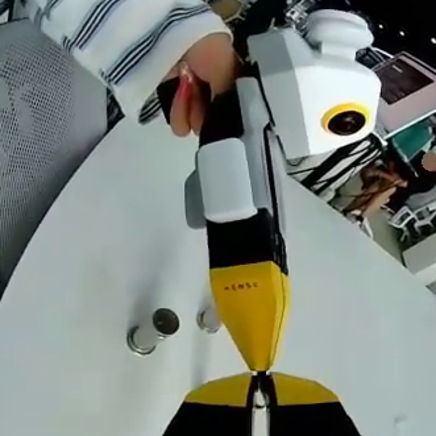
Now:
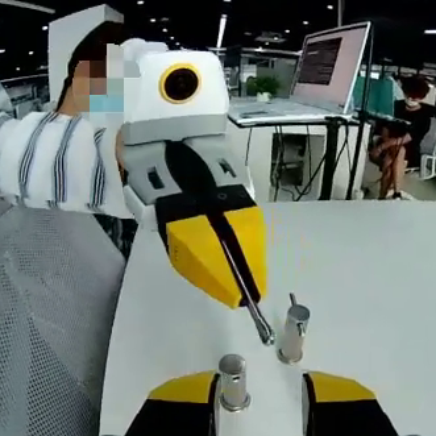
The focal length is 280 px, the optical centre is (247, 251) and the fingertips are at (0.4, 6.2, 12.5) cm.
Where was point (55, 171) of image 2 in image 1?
[95, 13]
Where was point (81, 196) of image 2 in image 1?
[101, 59]
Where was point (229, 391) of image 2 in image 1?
[143, 336]
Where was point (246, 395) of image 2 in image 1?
[154, 346]
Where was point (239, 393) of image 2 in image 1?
[152, 341]
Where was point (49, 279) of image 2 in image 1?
[21, 116]
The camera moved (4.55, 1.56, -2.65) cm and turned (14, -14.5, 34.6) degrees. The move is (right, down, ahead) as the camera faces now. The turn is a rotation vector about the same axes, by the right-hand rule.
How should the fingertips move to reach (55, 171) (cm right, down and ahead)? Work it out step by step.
In image 1: (95, 13)
Lens distortion: too large to triangulate
Estimated depth ≈ 21.6 cm
Right of the camera ≈ -18.5 cm
Down from the camera ≈ -7.7 cm
Offset = (right, down, depth) - fingertips = (-18.5, -7.7, 21.6) - (0.4, 6.2, 12.5) = (-18.9, -13.9, 9.1) cm
Between the fingers? no
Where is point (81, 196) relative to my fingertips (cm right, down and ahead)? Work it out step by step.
In image 1: (101, 59)
Lens distortion: too large to triangulate
Estimated depth ≈ 23.2 cm
Right of the camera ≈ -16.0 cm
Down from the camera ≈ -5.3 cm
Offset = (right, down, depth) - fingertips = (-16.0, -5.3, 23.2) - (0.4, 6.2, 12.5) = (-16.4, -11.5, 10.7) cm
Between the fingers? no
